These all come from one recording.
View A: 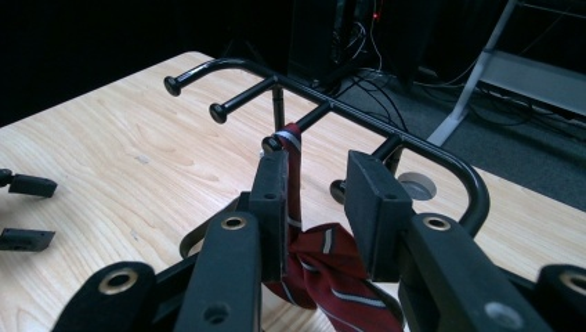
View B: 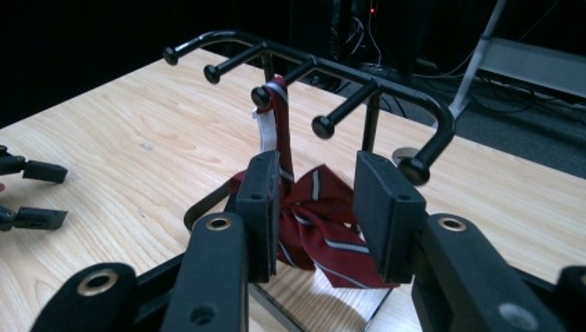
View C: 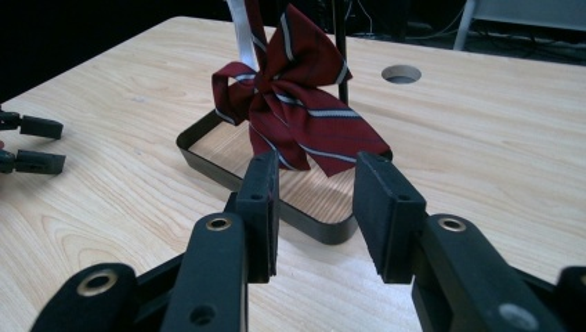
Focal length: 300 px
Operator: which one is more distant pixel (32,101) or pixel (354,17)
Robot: pixel (354,17)
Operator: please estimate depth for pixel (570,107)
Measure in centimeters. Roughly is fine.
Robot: approximately 31cm
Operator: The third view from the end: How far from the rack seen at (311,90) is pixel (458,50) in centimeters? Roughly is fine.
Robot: approximately 182cm
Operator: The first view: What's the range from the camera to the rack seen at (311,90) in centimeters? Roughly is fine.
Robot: approximately 18cm
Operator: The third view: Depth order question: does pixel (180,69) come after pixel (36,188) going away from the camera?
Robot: yes
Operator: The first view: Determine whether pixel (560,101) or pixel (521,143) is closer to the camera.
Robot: pixel (560,101)
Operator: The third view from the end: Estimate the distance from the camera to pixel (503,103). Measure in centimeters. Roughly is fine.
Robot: approximately 170cm
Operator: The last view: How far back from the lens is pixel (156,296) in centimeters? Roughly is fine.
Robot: approximately 6cm
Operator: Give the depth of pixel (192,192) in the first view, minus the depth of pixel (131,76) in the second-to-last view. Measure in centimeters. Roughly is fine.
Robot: -22cm
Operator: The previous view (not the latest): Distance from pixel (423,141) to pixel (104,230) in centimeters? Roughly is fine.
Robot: approximately 42cm
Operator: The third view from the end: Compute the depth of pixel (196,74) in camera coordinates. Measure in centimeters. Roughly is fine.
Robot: approximately 20cm
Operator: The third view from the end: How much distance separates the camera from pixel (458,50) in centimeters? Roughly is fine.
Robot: approximately 165cm
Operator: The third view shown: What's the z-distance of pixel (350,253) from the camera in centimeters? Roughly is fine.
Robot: approximately 23cm
